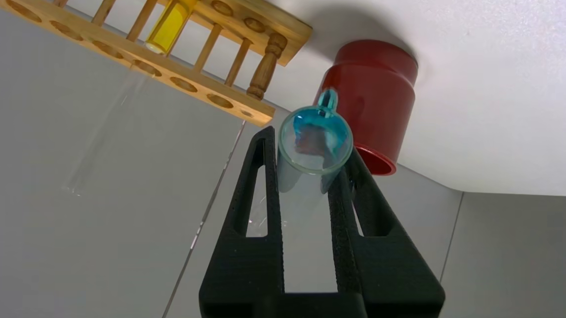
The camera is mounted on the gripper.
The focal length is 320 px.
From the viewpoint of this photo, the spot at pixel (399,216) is 54 cm away.
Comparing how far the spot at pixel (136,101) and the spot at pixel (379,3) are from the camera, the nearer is the spot at pixel (379,3).
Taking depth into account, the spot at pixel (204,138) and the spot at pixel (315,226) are 21 cm apart.
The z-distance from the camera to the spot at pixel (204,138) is 44 cm.
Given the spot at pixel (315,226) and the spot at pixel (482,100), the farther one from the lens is the spot at pixel (315,226).
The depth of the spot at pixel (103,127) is 40 cm.
